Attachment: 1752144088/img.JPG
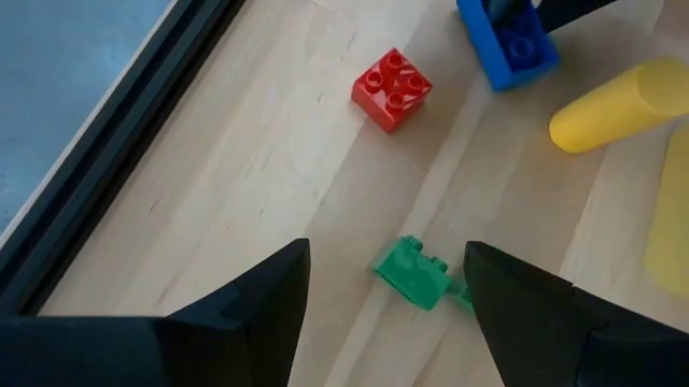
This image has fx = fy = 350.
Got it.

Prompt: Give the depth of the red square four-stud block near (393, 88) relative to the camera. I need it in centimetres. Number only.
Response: 19

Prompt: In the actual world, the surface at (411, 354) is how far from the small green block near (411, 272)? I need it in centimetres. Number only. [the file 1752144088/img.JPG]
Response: 6

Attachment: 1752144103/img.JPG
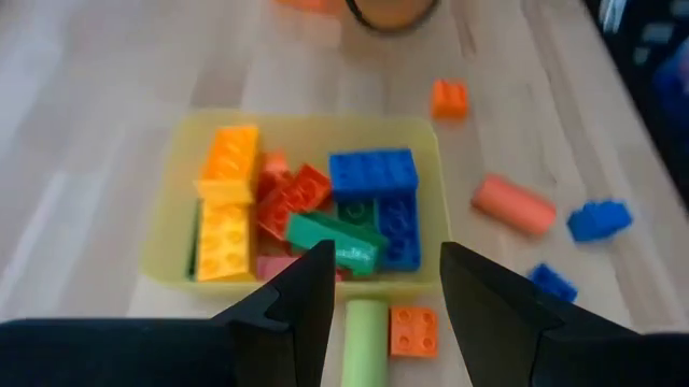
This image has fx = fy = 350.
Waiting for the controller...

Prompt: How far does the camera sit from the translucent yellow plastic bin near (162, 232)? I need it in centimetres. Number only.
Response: 22

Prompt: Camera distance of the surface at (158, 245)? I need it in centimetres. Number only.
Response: 22

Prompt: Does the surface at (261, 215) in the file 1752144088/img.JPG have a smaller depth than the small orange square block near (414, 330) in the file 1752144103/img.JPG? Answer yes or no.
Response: yes

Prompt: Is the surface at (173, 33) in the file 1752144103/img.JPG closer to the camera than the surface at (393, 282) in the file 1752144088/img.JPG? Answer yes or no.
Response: no

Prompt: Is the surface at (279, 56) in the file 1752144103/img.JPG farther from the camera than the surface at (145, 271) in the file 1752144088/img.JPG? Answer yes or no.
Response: yes

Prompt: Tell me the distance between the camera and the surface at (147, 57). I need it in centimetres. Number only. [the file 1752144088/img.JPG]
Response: 18

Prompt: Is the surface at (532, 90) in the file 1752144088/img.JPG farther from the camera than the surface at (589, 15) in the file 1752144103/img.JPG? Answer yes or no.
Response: no

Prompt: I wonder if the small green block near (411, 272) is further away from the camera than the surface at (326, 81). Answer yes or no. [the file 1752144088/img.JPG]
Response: no

